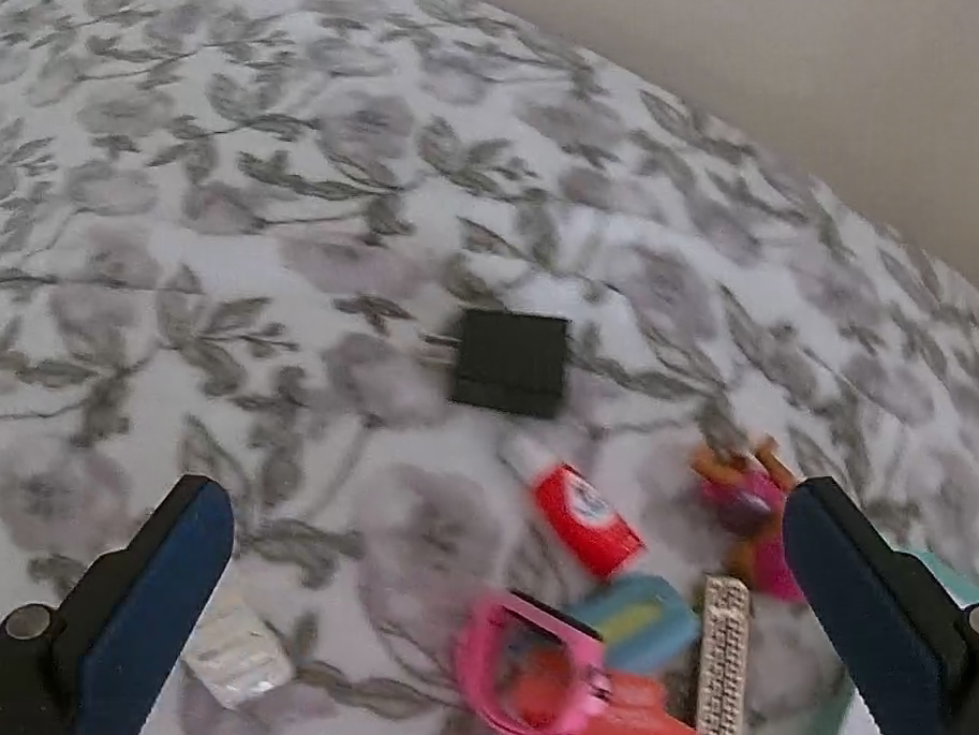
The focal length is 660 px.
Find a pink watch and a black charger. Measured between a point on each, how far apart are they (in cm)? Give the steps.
Pink watch: pixel (529, 667), depth ≈ 21.7 cm
Black charger: pixel (508, 363), depth ≈ 28.7 cm
Offset in the image plane ≈ 10.9 cm
Depth offset = 28.7 − 21.7 = 7.0 cm
Total distance = √(offset in the image plane² + depth offset²) = √(10.9² + 7.0²) = 13.0 cm
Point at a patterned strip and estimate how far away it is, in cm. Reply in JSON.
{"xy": [724, 662], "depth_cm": 23.1}
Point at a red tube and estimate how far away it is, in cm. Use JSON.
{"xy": [584, 517], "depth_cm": 25.7}
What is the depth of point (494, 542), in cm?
26.4
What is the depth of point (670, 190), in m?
0.418
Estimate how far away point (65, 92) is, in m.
0.382
